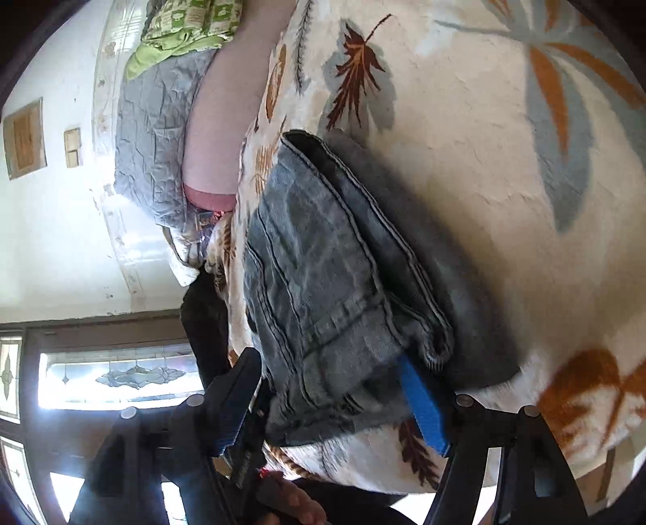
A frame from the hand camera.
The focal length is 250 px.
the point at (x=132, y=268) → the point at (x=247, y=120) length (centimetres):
104
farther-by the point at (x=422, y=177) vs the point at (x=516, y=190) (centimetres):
4
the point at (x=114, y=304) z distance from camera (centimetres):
111
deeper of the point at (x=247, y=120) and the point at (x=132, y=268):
point at (x=132, y=268)
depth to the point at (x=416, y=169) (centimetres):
12
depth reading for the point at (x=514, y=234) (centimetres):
8
